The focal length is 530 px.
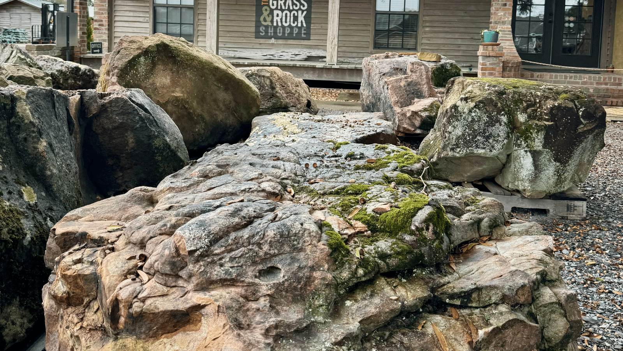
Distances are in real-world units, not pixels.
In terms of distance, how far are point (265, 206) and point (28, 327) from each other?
176 cm

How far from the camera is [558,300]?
2432mm

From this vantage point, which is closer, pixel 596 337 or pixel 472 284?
pixel 472 284

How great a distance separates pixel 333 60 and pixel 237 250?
33.4 feet

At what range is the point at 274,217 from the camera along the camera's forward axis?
8.14 feet

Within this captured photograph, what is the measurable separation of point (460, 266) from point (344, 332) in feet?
2.77

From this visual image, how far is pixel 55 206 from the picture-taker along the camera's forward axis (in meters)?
3.67

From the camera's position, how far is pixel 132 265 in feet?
7.70

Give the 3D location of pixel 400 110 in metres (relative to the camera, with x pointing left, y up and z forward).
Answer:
(-1.16, 0.84, 6.87)

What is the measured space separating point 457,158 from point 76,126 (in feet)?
11.5

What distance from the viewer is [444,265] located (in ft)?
8.70

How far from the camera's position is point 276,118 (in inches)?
233

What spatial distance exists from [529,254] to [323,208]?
1086 mm

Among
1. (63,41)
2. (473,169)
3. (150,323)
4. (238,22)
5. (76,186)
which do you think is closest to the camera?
(150,323)

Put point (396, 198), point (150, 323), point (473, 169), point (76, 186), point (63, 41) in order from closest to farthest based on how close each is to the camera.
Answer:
point (150, 323) < point (396, 198) < point (76, 186) < point (473, 169) < point (63, 41)

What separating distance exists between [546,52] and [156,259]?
555 inches

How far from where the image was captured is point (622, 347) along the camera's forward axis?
2977 millimetres

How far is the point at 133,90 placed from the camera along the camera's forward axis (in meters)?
4.83

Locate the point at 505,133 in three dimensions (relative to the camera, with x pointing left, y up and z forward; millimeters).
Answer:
(-1847, 395, 5023)

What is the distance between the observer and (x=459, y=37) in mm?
14000

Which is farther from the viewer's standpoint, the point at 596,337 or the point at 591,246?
the point at 591,246

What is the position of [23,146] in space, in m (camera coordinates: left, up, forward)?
(1.95, 0.20, 3.58)

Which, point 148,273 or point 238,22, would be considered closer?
point 148,273
